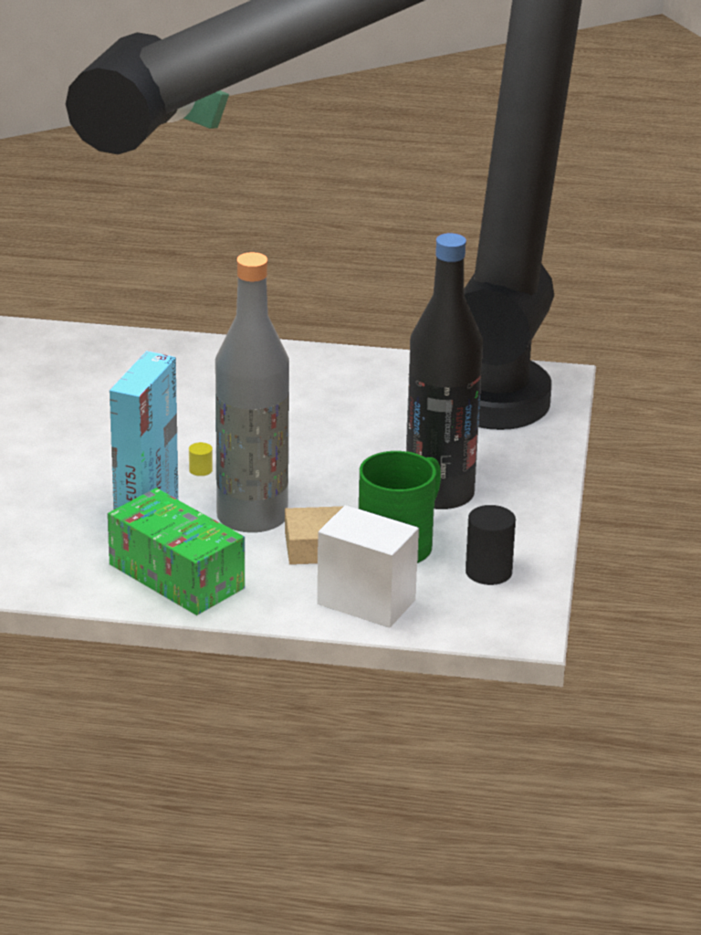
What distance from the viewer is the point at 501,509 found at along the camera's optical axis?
2543 mm

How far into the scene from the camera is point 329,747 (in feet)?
12.33

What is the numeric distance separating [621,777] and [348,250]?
1755 millimetres

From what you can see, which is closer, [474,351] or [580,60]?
[474,351]

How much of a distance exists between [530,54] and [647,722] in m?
1.51

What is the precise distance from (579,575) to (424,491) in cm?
166.4

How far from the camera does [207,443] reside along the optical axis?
271.6cm

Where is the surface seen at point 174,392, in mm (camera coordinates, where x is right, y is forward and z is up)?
(-182, 2589, 78)

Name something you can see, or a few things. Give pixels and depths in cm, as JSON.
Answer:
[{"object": "block", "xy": [367, 566], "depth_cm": 245.3}, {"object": "cylinder", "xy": [490, 544], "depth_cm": 251.8}]

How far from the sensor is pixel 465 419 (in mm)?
2612

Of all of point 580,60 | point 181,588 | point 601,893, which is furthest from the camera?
point 580,60

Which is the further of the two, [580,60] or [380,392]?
[580,60]

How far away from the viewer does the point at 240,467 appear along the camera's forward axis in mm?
2578

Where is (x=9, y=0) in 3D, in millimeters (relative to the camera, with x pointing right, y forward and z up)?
(-742, 5438, 1016)

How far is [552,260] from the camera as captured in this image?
202.29 inches

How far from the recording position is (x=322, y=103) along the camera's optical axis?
579.3cm

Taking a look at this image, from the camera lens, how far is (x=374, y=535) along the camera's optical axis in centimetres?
245.8

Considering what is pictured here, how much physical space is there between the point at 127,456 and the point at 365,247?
105.26 inches
